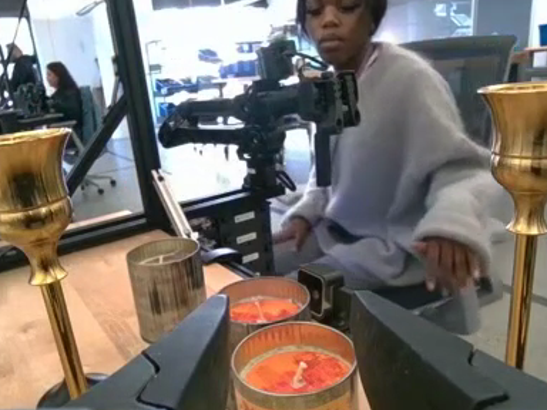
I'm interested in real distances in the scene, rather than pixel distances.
The distance of pixel (432, 24) from pixel (71, 46) is about 349.7 cm.
The range from the camera to pixel (71, 46) is 441.9 cm.
Along the camera's viewing axis, pixel (222, 355) is 8.7 cm out.
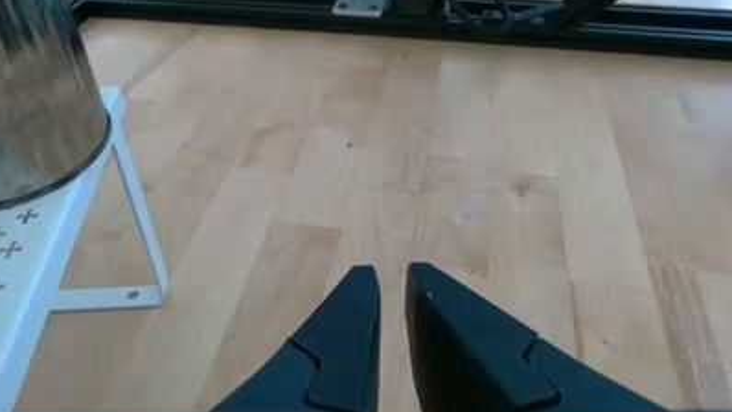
The distance of pixel (105, 405) from pixel (183, 359) is about 4.3 cm.
The range from the camera to pixel (183, 359) is 31.7 cm.
Along the camera's viewing axis, pixel (105, 405) is 29.5 cm out.
